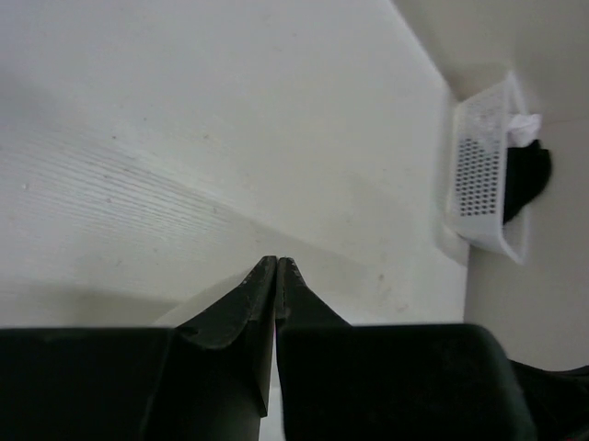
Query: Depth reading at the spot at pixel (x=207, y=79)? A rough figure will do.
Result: 312 millimeters
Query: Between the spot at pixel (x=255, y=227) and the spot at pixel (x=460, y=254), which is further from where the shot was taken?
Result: The spot at pixel (x=460, y=254)
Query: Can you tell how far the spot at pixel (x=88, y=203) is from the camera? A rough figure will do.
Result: 244 millimeters
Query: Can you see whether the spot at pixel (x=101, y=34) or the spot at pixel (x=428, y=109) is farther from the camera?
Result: The spot at pixel (x=428, y=109)
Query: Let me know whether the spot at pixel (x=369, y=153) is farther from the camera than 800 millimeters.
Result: No
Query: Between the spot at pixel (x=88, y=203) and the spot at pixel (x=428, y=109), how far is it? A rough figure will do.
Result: 602 millimeters
